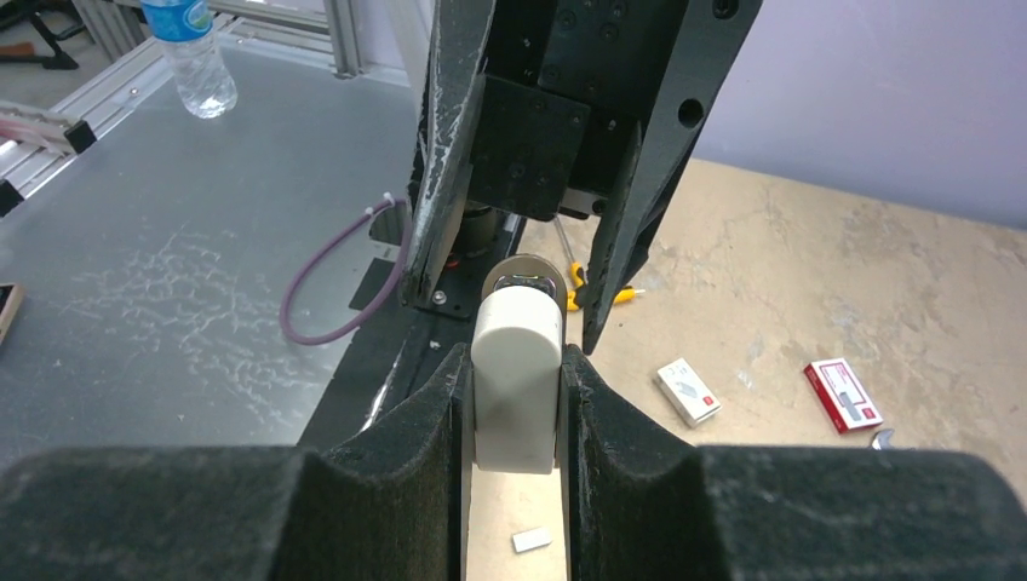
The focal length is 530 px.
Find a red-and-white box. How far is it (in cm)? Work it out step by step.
Pixel: (839, 390)
Edge pixels: (824, 361), (862, 427)
Size in pixels = sqrt((862 - 824)^2 + (427 - 361)^2) = 76 px
Physical size: about 6.6 cm
Depth = focal length * physical size / size in pixels = 530 * 6.6 / 76 = 46.0 cm
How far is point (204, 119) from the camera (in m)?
0.659
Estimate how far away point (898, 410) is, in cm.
49.2
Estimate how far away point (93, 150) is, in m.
0.608
